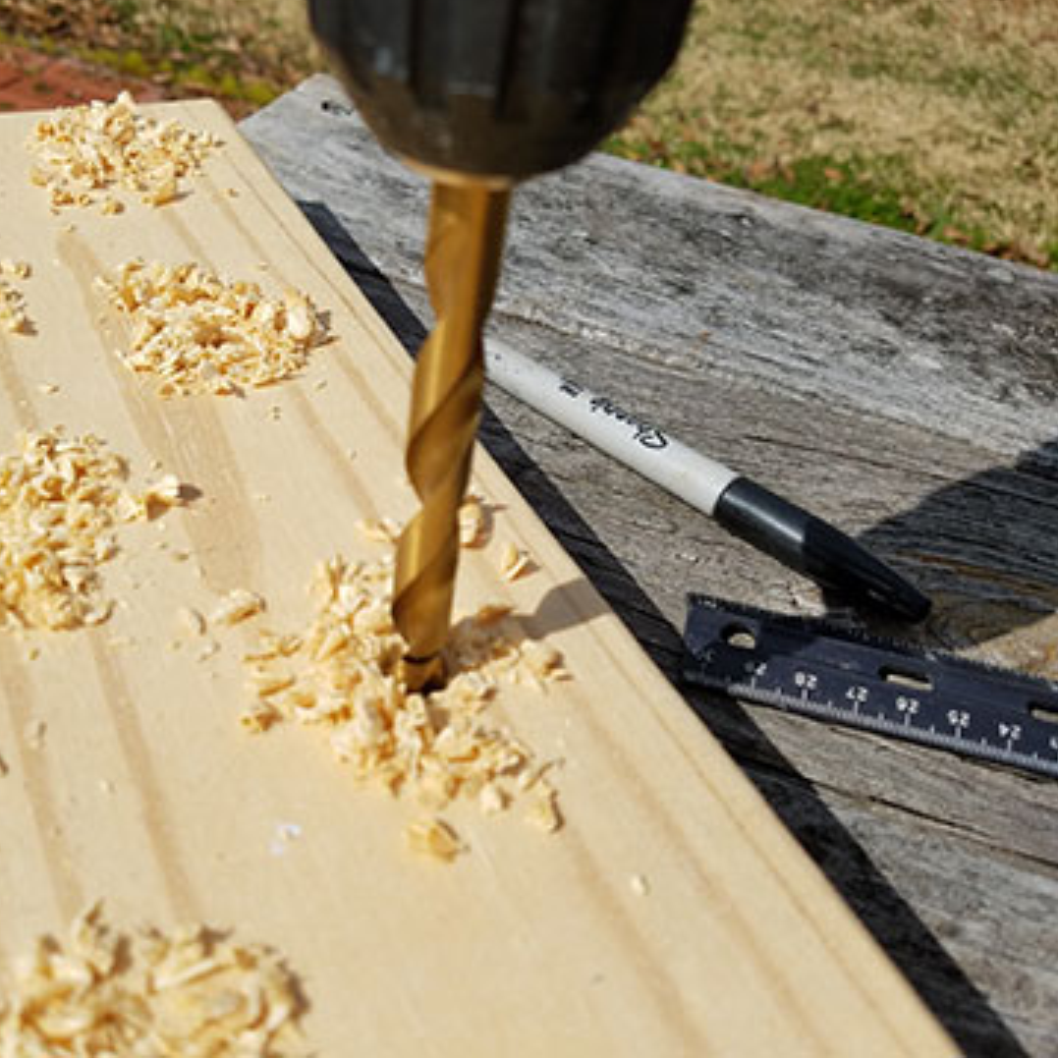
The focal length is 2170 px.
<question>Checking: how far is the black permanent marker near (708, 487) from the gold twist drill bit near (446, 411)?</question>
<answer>Measured in 3D, the distance from the black permanent marker near (708, 487) to the gold twist drill bit near (446, 411) is 12.8 cm.</answer>
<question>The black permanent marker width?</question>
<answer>The span of the black permanent marker from edge to edge is 1.0 cm.</answer>
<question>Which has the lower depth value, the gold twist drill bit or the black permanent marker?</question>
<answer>In the comparison between the gold twist drill bit and the black permanent marker, the closer to the camera is the gold twist drill bit.</answer>
